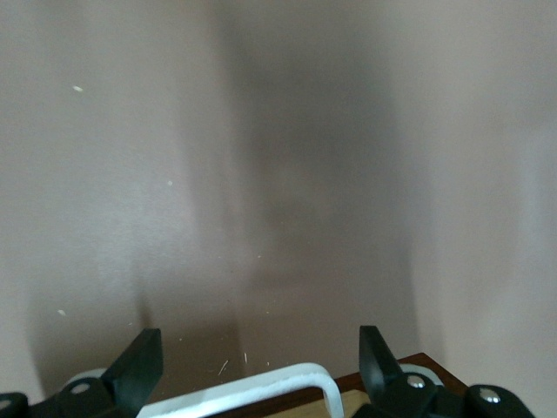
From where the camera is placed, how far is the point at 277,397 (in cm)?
19.0

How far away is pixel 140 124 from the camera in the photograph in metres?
0.29

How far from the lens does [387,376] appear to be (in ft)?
0.37

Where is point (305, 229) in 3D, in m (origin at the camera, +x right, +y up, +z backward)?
(0.024, -0.016, -0.326)

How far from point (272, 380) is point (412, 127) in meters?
0.27

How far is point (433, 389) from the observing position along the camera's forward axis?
102mm

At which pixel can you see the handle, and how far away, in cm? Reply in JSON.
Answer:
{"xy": [262, 390], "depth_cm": 17.7}

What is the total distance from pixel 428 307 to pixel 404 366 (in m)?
0.20

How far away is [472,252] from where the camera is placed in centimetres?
36.6

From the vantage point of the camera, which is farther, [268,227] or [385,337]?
[385,337]

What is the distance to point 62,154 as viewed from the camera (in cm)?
27.7

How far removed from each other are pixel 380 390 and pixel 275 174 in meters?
0.23

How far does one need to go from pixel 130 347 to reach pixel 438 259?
32.0cm

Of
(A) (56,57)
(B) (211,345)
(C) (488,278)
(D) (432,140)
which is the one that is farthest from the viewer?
(C) (488,278)

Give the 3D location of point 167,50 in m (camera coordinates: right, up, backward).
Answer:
(-0.097, 0.138, -0.285)

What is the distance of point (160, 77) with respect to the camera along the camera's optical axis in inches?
11.27

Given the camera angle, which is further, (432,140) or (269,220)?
(432,140)

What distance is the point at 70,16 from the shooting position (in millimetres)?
269
